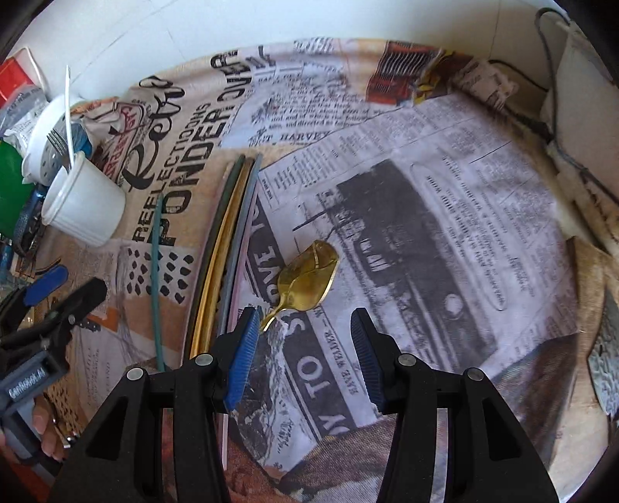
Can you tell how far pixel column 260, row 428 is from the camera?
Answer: 12.8 cm
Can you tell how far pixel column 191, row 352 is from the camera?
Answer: 15.0 cm
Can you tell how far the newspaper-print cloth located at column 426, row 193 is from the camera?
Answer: 15.9 cm
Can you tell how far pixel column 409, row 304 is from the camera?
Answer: 13.9 cm
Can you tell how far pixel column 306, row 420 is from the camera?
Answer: 12.6 cm
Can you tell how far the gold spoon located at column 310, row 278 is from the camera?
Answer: 14.8 cm
